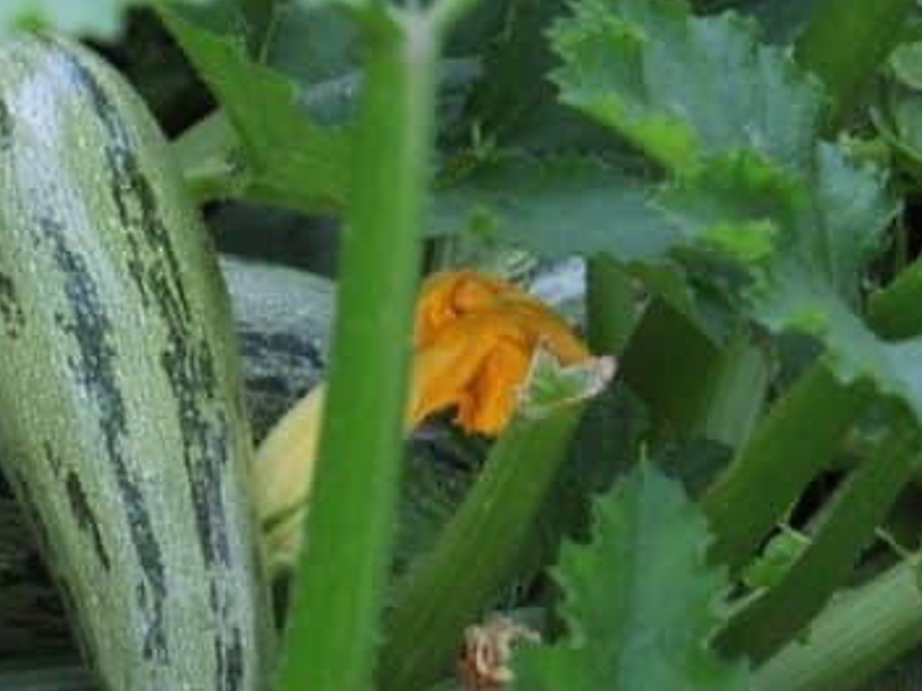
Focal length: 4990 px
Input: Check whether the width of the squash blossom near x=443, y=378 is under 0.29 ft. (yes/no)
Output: yes
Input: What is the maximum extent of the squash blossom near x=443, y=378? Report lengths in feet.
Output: 0.3
